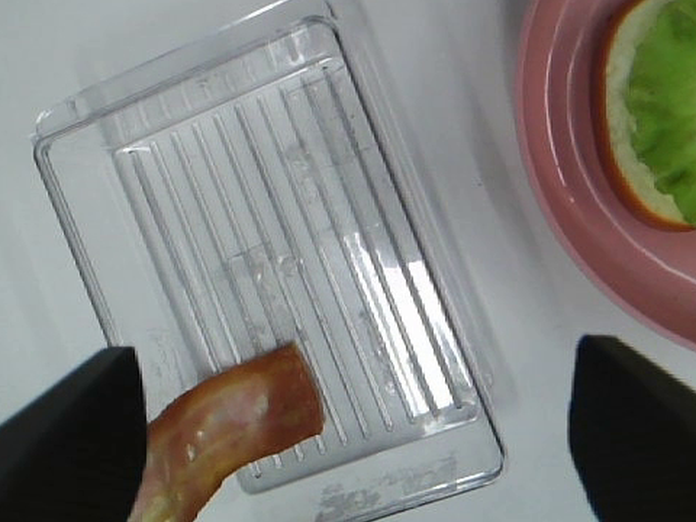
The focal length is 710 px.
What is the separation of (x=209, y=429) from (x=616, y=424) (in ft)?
0.816

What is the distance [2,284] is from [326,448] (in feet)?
0.573

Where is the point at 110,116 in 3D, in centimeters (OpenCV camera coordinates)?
(-9.7, -5.9, 29.0)

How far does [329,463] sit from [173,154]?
159 millimetres

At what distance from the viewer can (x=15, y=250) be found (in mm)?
348

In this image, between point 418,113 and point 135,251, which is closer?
point 418,113

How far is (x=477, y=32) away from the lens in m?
0.301

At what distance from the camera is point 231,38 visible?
272mm

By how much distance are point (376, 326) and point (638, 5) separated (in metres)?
0.171

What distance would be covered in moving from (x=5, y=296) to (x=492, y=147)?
24.2cm

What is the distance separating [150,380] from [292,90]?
152 mm

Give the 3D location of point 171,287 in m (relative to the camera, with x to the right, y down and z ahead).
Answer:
(-0.082, 0.012, 0.338)

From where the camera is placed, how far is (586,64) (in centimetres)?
29.0

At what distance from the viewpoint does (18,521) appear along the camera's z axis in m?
0.081

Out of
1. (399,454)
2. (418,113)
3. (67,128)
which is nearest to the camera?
(67,128)

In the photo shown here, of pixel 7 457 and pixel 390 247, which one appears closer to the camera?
pixel 7 457

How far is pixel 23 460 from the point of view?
0.085 meters

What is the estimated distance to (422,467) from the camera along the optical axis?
330 mm

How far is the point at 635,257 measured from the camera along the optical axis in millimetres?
296

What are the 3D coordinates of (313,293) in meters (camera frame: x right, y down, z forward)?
(-0.015, 0.015, 0.327)

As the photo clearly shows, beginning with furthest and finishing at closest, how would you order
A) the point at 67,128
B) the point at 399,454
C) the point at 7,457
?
the point at 399,454 → the point at 67,128 → the point at 7,457

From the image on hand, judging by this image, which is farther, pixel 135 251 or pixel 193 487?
pixel 135 251

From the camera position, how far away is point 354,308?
325 mm
